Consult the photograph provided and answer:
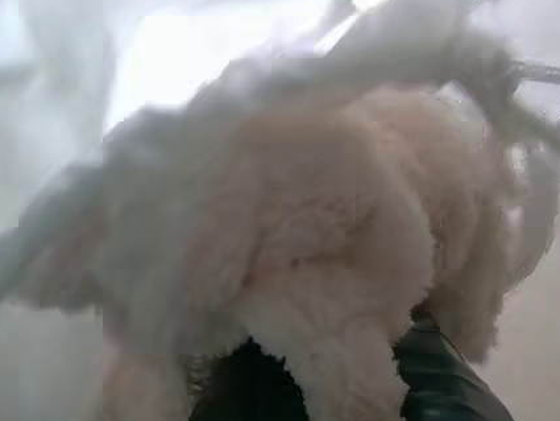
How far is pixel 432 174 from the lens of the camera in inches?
2.93

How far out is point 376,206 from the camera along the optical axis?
64 mm

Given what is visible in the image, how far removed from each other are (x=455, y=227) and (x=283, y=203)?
0.03 meters

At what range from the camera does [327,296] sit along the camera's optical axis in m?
0.06

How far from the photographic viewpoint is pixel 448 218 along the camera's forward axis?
0.08 meters

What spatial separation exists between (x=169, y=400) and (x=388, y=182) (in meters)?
0.04

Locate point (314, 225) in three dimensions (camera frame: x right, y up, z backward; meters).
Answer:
(0.004, -0.002, -0.063)

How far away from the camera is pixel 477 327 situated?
3.44 inches

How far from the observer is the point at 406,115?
7.4cm

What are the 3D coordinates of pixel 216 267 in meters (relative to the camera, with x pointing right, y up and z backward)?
(-0.008, -0.007, -0.063)

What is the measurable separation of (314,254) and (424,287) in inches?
0.60

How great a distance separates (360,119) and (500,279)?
0.04 metres

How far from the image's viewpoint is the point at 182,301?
0.07 metres

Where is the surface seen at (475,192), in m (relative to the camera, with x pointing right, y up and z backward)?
(0.029, 0.003, -0.079)

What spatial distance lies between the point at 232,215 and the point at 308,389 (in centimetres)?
2.3

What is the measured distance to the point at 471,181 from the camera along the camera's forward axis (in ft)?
0.25

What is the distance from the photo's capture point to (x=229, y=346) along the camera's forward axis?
65 mm
